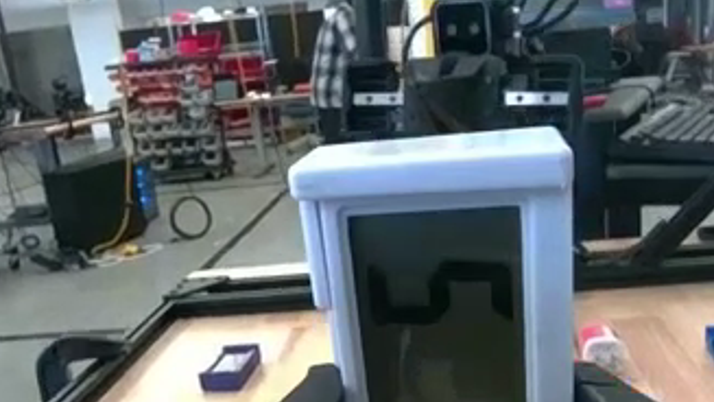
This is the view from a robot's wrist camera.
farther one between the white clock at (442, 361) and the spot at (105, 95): the spot at (105, 95)
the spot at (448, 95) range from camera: 19.3 inches
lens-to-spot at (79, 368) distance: 24.6 inches
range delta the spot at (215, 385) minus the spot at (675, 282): -4.6 inches
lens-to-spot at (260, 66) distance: 201.7 inches
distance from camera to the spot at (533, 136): 3.7 inches
